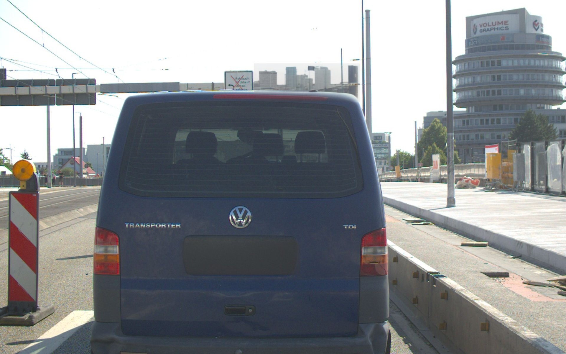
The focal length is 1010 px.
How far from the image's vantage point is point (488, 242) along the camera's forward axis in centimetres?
1927

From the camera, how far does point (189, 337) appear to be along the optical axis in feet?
19.0

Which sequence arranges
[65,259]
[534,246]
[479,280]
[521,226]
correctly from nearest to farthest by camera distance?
[479,280]
[65,259]
[534,246]
[521,226]

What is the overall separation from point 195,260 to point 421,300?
4253 mm

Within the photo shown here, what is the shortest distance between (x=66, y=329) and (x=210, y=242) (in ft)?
12.0

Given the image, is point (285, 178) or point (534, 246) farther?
point (534, 246)

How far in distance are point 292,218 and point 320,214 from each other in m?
0.17

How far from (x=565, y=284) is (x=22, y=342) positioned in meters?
7.50

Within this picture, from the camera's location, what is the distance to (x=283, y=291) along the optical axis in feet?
18.9

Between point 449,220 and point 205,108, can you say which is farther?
point 449,220

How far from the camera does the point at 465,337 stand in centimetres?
752

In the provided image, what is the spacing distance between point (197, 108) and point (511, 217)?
18.0 metres

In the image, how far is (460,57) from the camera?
92.5 ft

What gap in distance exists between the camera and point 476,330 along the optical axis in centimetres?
714

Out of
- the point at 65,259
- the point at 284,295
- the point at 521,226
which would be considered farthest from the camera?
the point at 521,226

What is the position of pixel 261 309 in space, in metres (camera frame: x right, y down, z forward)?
(-0.11, 0.77, 5.76)

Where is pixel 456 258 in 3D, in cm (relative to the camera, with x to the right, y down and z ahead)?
(276, 132, 1586)

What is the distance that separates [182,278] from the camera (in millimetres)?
5787

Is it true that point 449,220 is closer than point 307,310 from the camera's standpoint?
No

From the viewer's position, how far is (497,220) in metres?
22.2

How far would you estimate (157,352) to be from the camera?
224 inches

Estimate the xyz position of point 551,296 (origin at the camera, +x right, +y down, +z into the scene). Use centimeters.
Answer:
(327, 147, 1222)

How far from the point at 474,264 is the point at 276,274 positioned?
31.6ft
